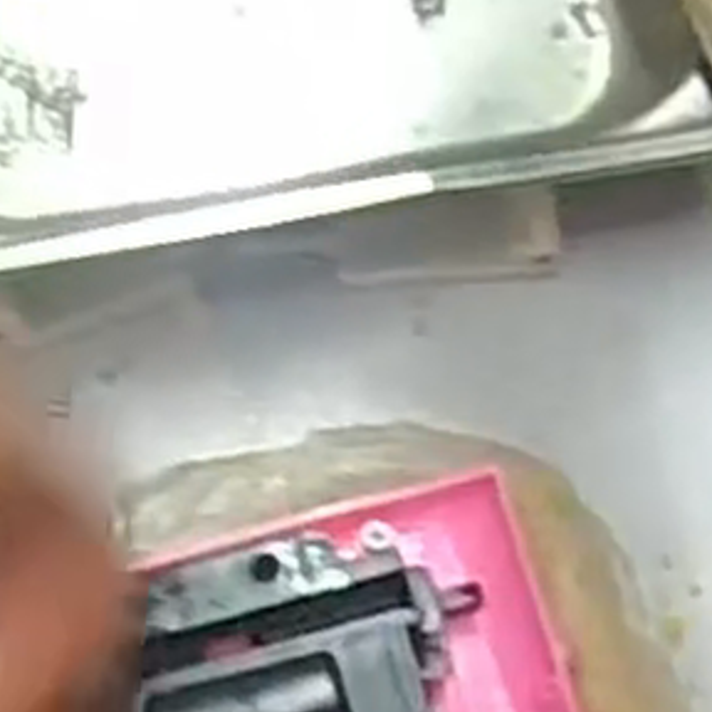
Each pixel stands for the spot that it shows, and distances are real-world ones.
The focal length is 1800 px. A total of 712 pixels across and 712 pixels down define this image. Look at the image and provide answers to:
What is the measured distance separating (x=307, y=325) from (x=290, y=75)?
49 mm

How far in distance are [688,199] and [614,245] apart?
0.017m

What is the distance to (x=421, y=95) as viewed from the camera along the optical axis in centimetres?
34.9

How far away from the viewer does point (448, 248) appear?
33.4 cm

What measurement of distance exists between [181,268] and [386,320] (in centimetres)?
4.0

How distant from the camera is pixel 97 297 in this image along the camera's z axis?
0.336m

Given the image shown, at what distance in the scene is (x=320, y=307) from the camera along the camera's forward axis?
34.1 cm

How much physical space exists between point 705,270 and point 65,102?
0.126 metres

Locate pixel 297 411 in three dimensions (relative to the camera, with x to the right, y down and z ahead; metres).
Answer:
(-0.011, 0.010, 0.338)

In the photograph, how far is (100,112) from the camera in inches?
13.55

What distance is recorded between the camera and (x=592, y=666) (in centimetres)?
28.7

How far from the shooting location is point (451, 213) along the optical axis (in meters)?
0.332

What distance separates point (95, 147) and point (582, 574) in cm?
12.5

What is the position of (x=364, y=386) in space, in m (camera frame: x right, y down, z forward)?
(0.002, 0.006, 0.341)

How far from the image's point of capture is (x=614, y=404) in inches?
13.32

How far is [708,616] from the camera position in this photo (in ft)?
1.070

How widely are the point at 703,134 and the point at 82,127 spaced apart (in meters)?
0.116

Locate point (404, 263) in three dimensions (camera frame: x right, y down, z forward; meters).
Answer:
(0.009, -0.017, 0.335)
